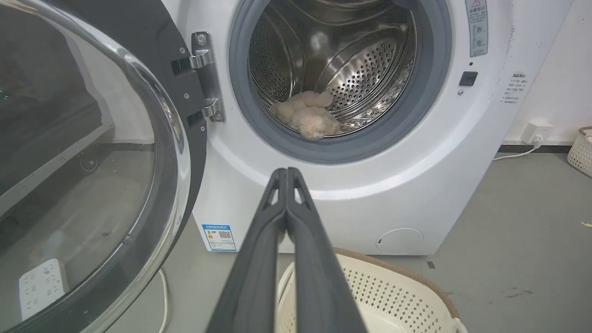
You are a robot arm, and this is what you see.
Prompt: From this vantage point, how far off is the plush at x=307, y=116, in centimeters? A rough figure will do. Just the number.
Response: 47

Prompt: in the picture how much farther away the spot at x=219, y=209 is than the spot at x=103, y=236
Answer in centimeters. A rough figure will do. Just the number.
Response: 24

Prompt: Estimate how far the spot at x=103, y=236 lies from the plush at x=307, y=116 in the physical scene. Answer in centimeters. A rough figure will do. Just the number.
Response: 38

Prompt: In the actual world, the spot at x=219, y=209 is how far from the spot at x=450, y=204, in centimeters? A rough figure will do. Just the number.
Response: 50

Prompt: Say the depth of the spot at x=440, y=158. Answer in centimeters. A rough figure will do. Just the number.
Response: 41

